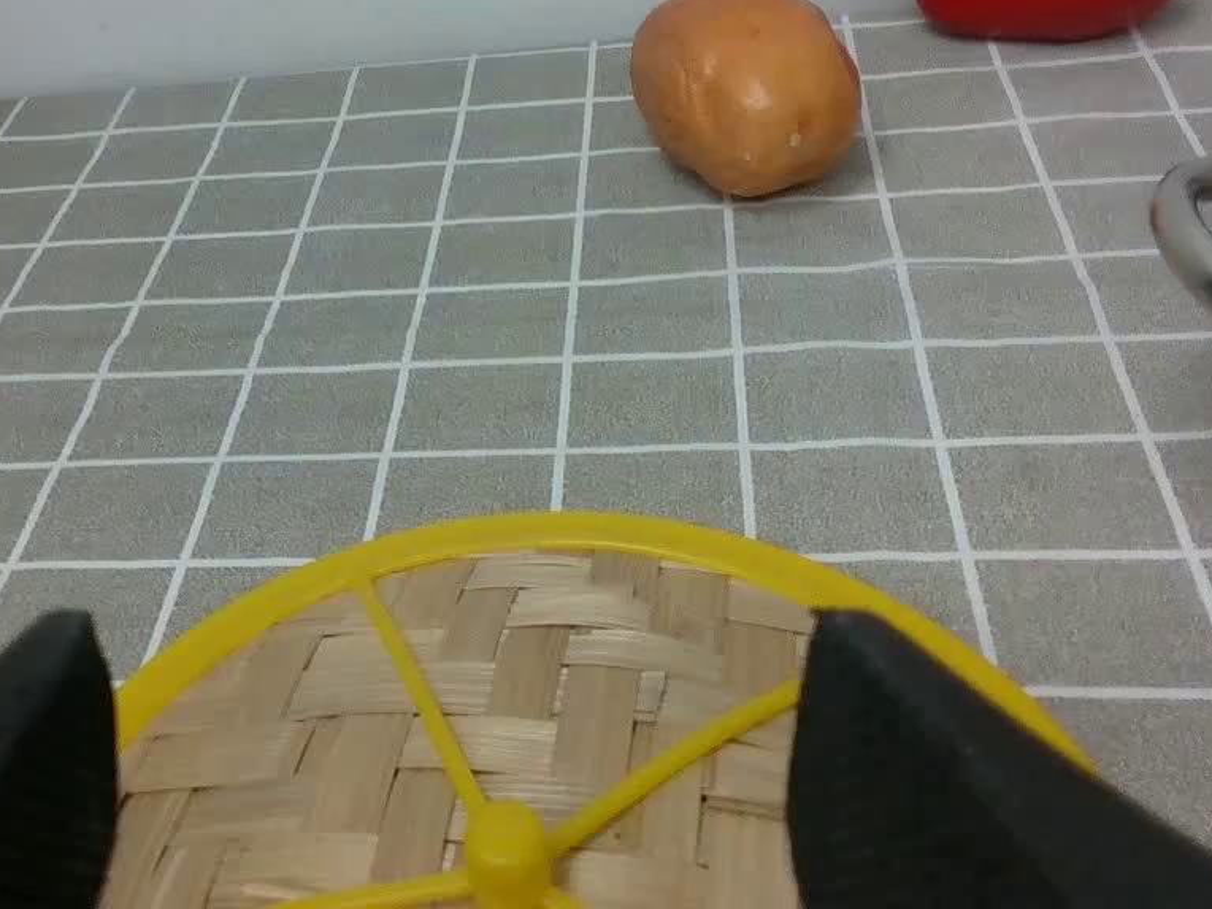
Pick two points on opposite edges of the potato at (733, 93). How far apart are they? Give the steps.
True size ≈ 6.7 cm
Edges: (650, 135), (842, 40)
Size in the image = √((842 - 650)² + (135 - 40)²) = 214 px
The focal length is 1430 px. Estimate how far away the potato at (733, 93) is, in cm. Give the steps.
Distance from the camera = focal length · true size / size in the image = 1430 · 6.7 / 214 = 44.8 cm
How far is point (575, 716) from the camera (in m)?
0.26
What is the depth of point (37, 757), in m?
0.10
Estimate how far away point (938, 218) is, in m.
0.45
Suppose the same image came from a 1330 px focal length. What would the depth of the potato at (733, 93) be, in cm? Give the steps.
Distance from the camera = focal length · true size / size in the image = 1330 · 6.7 / 214 = 41.6 cm
